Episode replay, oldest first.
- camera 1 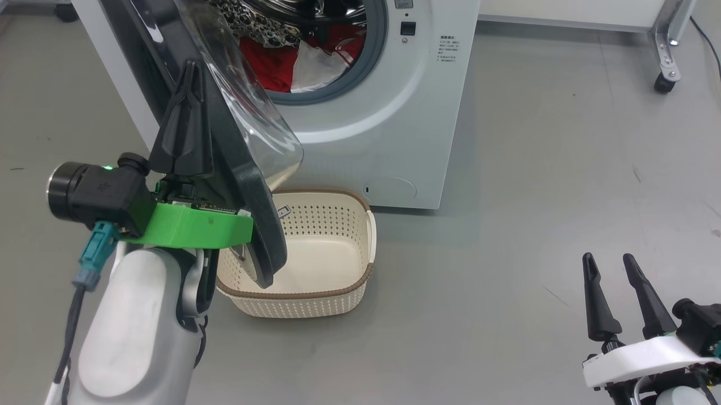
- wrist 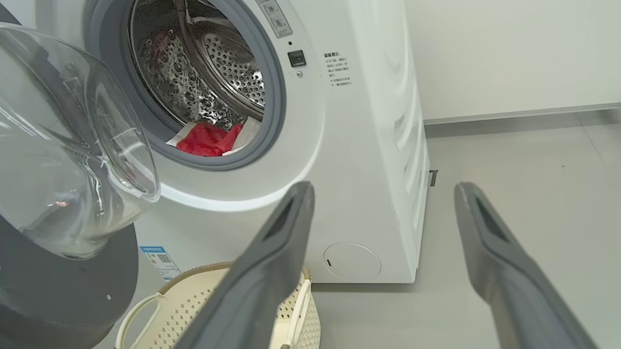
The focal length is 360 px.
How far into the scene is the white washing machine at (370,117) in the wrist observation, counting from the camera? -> 46.3 cm.
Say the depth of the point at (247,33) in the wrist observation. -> 46.6 cm.
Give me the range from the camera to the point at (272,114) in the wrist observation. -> 52.9 cm.
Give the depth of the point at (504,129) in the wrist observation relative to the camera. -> 103.3 cm.
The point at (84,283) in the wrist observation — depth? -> 39.9 cm.
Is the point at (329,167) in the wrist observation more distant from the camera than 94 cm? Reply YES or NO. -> NO.
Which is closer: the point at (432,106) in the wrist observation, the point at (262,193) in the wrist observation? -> The point at (262,193) in the wrist observation.
